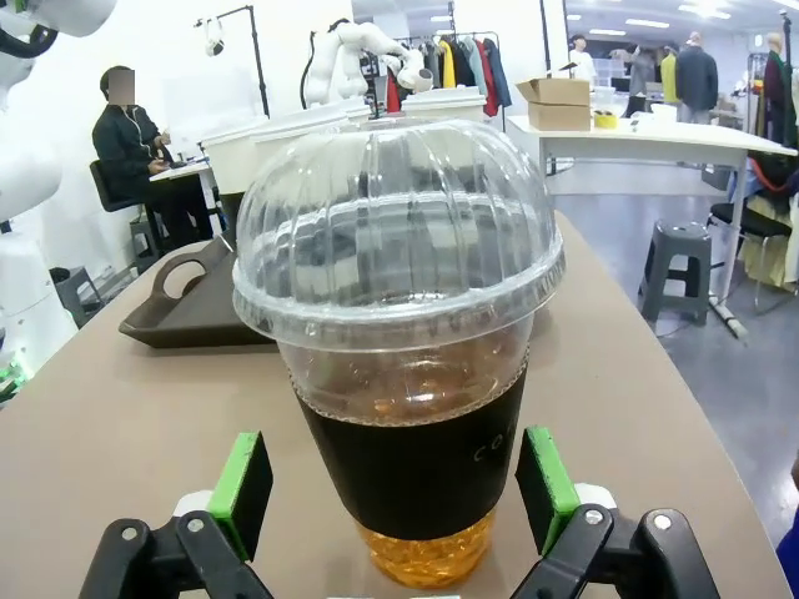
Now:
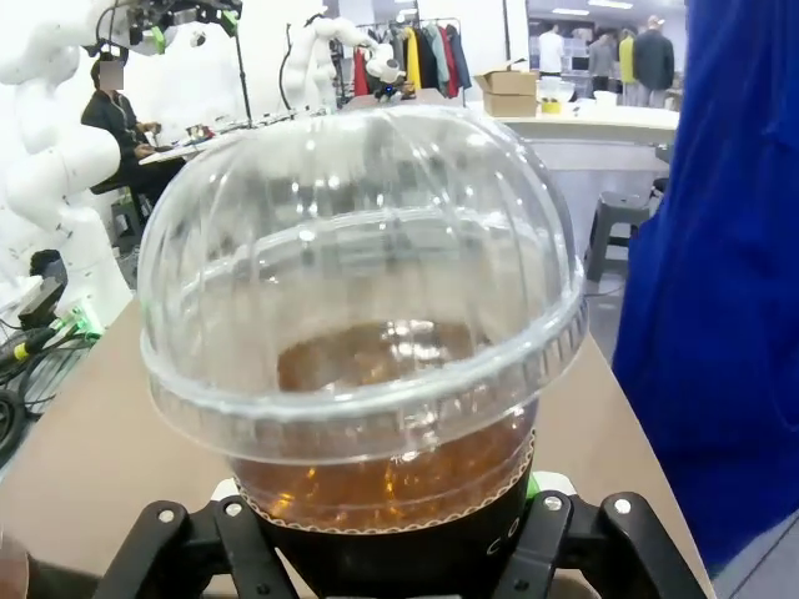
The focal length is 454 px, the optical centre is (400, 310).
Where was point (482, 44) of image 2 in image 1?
[521, 62]
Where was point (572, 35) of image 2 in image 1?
[610, 56]
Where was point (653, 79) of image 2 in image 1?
[697, 99]
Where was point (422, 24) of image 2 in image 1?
[458, 38]
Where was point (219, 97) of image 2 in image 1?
[236, 110]
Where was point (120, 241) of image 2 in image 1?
[139, 261]
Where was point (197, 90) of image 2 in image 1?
[214, 102]
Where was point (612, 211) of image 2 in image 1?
[671, 241]
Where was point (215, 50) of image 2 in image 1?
[232, 59]
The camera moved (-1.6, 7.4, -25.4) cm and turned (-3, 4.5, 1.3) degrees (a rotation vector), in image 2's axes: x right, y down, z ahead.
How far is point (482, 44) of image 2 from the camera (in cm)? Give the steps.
Same point in image 1: (521, 62)
Lens distortion: too large to triangulate
Depth by eye: about 413.4 cm
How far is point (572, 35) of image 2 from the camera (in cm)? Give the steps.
Same point in image 1: (610, 56)
Lens distortion: too large to triangulate
Depth by eye: about 455.3 cm
